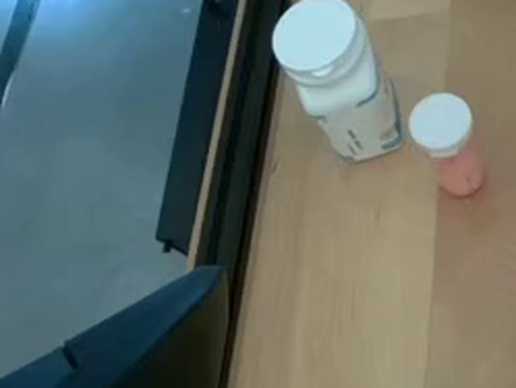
Input: Report the depth value at the larger white bottle at (x=334, y=77). Roughly is fine. Don't use digits.
Output: twenty-nine centimetres
Input: Determine whether the larger white bottle at (x=334, y=77) is wider than 2 centimetres.
Output: yes
Input: what is distance of the small pink bottle at (x=442, y=142) to the camera
Roughly is fine. Don't use digits.
Output: twenty-eight centimetres
